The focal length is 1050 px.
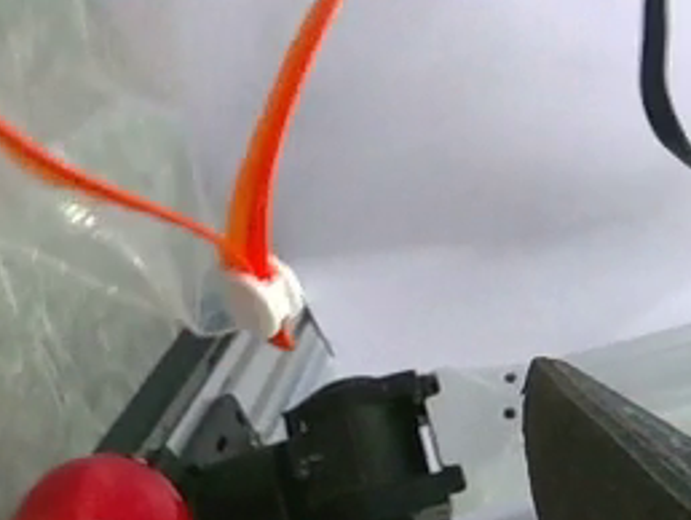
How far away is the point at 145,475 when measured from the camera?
43.3 cm

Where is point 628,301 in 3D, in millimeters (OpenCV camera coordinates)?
(207, 30, 789)

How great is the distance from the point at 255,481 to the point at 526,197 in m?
0.34

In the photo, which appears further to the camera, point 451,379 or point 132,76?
point 132,76

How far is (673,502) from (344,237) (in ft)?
2.34

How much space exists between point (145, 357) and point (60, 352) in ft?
0.27

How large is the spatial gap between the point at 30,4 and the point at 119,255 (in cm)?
16.7

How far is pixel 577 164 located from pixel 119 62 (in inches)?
12.92

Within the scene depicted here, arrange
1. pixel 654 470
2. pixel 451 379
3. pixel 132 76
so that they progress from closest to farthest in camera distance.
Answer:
pixel 654 470 → pixel 451 379 → pixel 132 76

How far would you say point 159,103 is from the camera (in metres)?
0.74

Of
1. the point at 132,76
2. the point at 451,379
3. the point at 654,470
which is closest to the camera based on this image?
the point at 654,470

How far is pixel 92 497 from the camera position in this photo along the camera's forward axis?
410 millimetres

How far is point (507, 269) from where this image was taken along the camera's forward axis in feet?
2.61

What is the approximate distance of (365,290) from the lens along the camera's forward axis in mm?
824

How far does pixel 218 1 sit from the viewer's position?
0.75 meters

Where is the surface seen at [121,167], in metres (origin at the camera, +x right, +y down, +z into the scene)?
(-0.140, -0.058, 0.650)

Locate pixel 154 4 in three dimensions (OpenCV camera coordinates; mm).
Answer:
(-140, -187, 757)

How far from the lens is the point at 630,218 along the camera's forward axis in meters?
0.76

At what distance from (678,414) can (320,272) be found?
1.224 feet

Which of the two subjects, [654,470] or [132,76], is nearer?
[654,470]

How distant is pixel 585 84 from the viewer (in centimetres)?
73.3

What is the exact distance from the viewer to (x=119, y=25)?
2.382 ft
